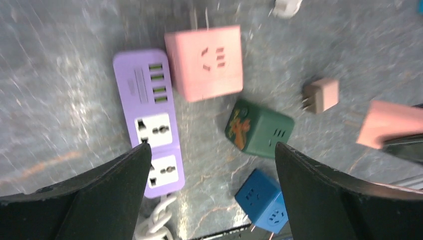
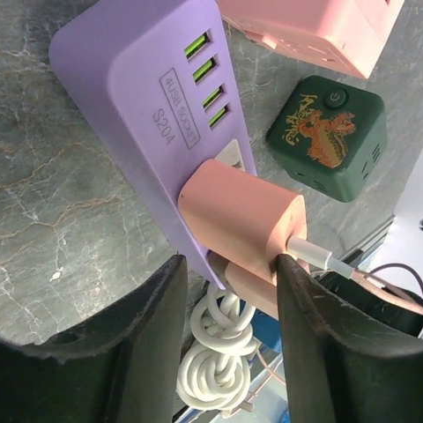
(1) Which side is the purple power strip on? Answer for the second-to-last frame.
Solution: Left.
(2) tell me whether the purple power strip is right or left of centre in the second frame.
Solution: Left.
